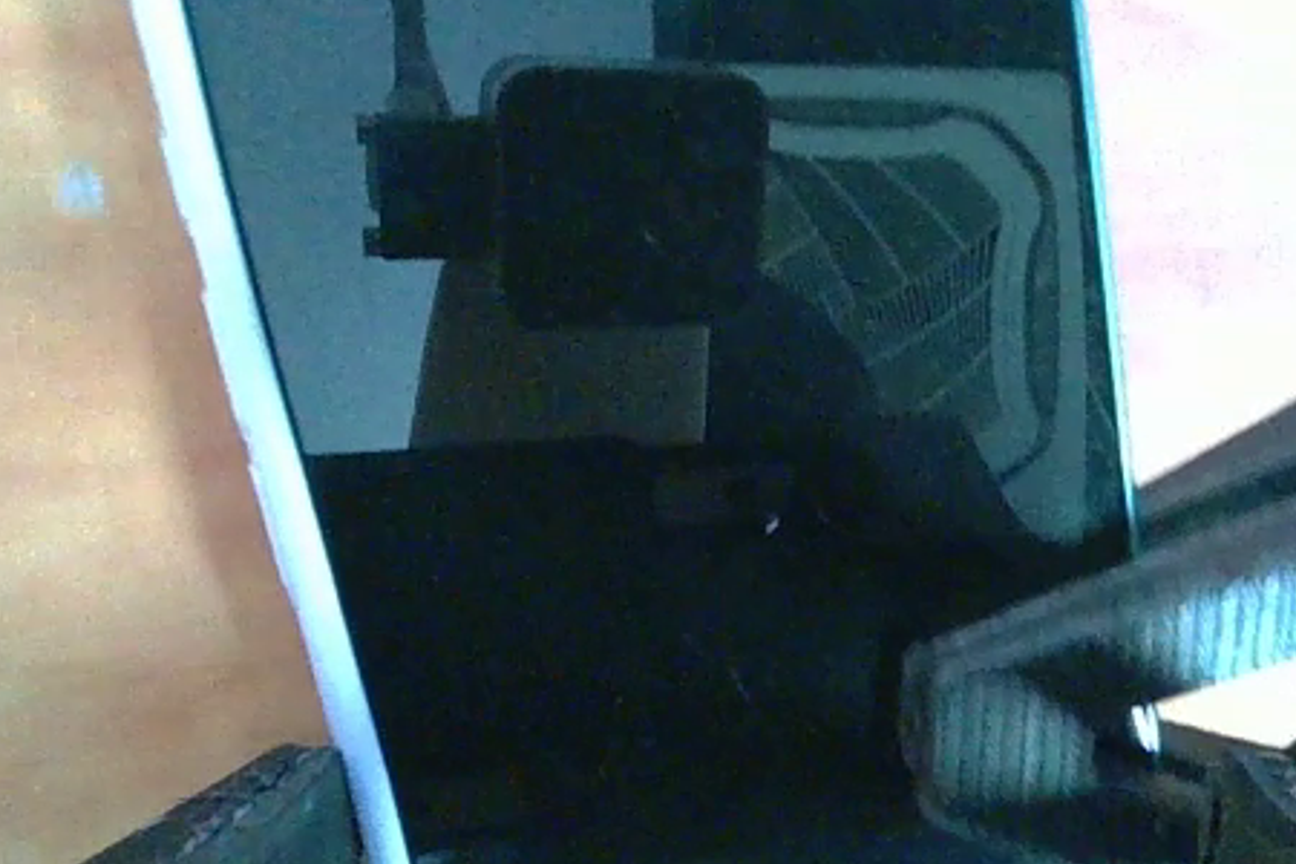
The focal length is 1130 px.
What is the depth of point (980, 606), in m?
0.10
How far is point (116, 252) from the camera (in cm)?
8.7
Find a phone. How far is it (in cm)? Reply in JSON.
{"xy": [620, 82], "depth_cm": 9.1}
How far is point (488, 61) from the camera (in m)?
0.09
